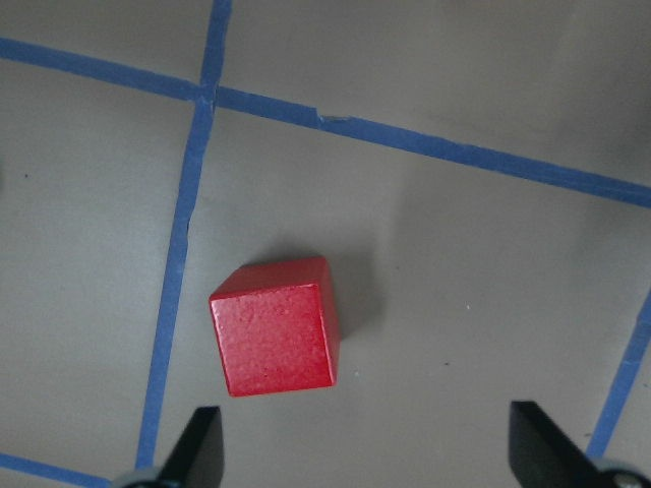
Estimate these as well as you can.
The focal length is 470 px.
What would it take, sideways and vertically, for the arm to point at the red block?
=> Left by 1.4 inches; up by 0.9 inches.
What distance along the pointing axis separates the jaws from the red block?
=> 1.7 inches.
